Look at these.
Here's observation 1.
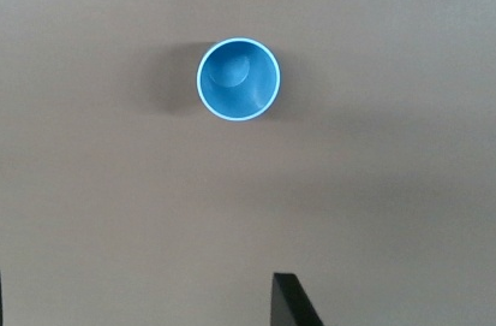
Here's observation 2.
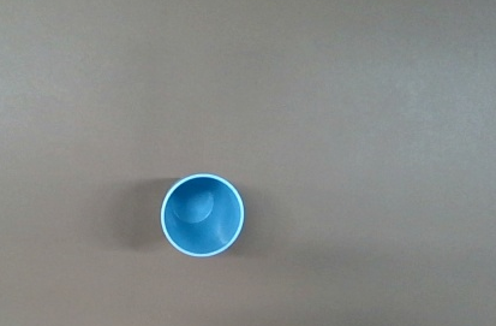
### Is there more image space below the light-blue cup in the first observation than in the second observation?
Yes

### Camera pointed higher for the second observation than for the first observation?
Yes

